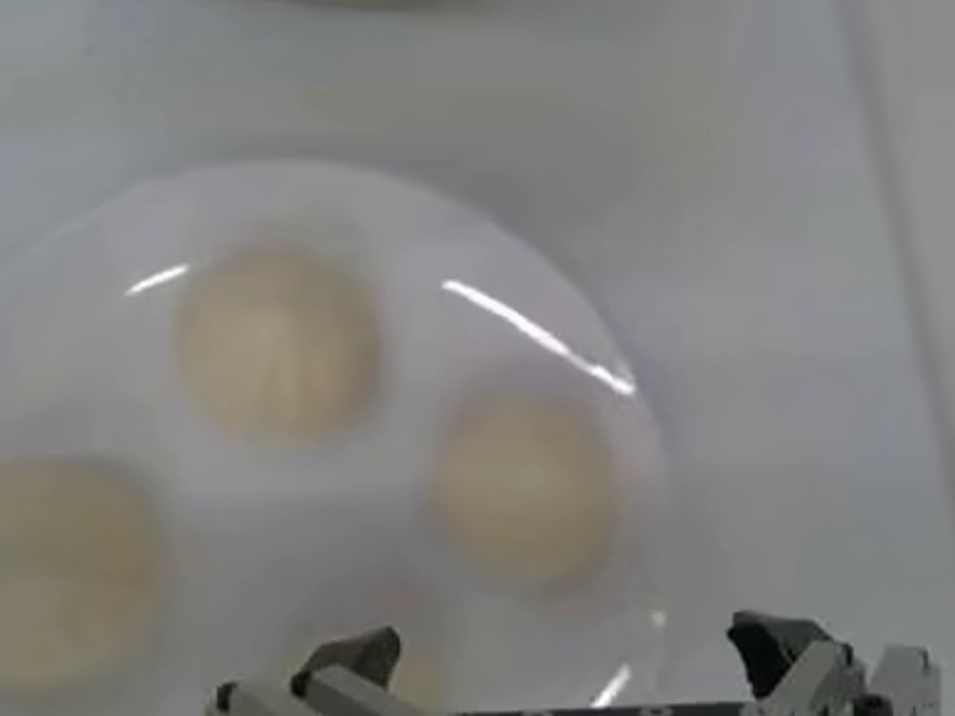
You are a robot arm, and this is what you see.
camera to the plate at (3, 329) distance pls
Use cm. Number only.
31.0

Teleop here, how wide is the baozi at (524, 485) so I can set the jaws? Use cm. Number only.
8.8

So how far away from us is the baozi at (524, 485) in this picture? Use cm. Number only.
37.7

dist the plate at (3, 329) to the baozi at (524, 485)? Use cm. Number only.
22.0

